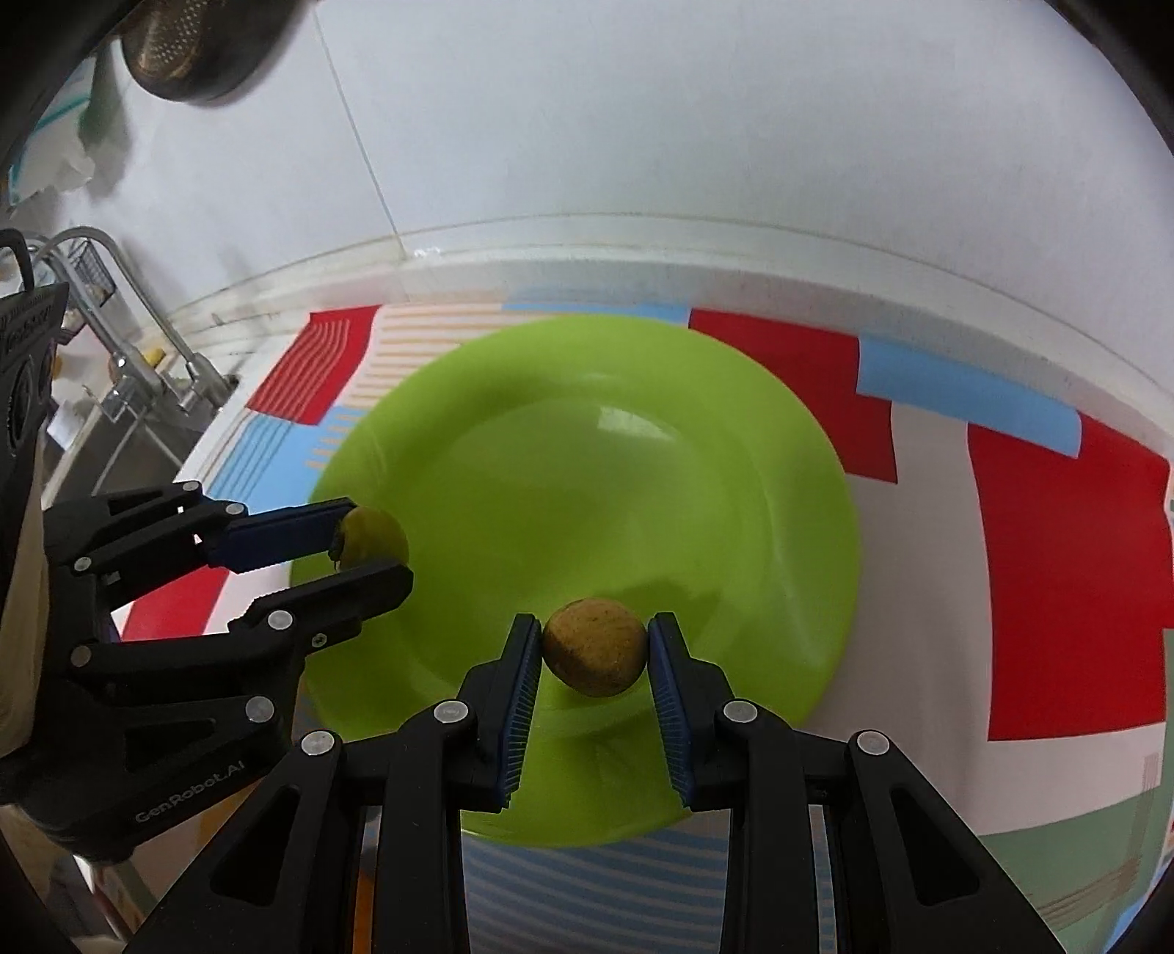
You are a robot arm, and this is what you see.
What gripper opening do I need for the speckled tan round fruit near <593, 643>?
approx. 2.7cm

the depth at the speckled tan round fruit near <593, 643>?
approx. 10.8cm

